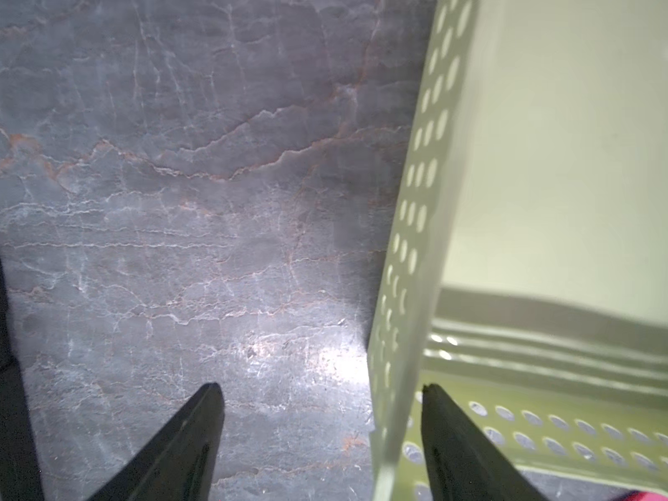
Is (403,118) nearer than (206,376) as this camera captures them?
Yes

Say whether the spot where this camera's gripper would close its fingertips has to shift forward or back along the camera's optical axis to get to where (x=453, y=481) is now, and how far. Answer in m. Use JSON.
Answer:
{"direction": "back", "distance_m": 0.018}

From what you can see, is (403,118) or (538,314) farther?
(538,314)

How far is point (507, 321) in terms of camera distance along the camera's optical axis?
0.550 feet

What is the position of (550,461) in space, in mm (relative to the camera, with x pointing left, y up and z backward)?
(-97, -89, -135)

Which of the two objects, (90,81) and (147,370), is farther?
(147,370)

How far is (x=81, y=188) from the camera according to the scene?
0.493 feet

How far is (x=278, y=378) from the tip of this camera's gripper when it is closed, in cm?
9.1

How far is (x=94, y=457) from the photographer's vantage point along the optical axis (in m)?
0.190

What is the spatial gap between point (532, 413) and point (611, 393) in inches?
2.44

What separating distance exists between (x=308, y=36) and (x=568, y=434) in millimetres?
228

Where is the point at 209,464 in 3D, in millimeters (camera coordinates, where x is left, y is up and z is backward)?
(38, -62, -86)

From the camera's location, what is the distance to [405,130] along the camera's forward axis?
5.77 inches

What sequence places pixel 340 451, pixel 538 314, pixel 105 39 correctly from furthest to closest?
pixel 340 451 > pixel 538 314 > pixel 105 39

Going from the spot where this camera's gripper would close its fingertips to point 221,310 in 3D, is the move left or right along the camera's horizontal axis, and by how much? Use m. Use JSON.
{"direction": "left", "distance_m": 0.063}

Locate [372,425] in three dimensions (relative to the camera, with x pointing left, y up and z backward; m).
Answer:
(-0.024, -0.106, -0.186)

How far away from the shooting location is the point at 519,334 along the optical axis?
0.556 feet

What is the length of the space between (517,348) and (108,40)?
0.274 m

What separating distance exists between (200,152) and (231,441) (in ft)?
0.572

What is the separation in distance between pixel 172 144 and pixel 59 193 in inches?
2.86

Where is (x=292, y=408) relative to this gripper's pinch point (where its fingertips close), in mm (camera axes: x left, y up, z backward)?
(21, -47, -87)

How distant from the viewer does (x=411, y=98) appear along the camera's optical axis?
143 mm

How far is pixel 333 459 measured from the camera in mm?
191

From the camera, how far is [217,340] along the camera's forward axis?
17.2 centimetres

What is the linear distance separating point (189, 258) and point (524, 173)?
18.8 cm

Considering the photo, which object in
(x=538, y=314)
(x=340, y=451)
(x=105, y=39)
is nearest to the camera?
(x=105, y=39)

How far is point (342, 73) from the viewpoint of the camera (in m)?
0.140
